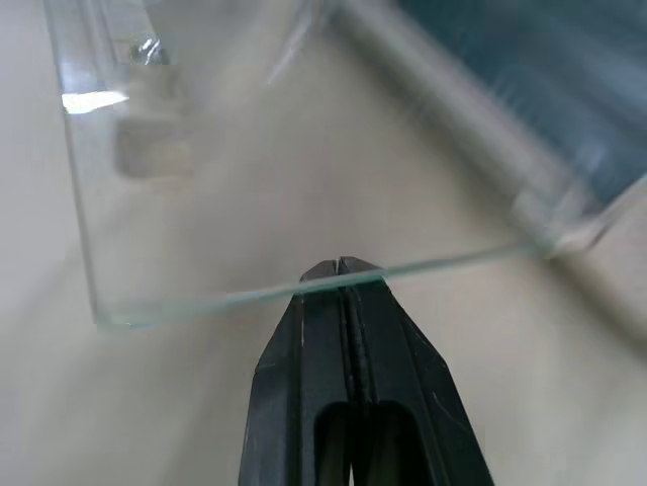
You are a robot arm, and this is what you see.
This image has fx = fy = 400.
1. Give the depth of pixel (303, 291) relative to the camera. Report lengths in millimeters. Return JSON.
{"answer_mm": 78}
2. What is the true 3D distance from pixel (388, 292) to pixel (329, 368)? Report lengths in millimeters. Return JSON.
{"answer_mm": 21}
3. Quick one: depth of pixel (329, 368)? Report lengths in millimeters. Return JSON.
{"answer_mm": 62}
4. Checking: how far is pixel (303, 291) from pixel (367, 391)? Report lengths in millimeters. Return JSON.
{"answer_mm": 24}
5. How far is pixel (344, 368) from where the picture was taken? Report lengths in millimeters. Return JSON.
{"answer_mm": 62}
6. What's the distance from my viewpoint to pixel (388, 292)? Report lengths in millimeters. Return JSON.
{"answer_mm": 76}
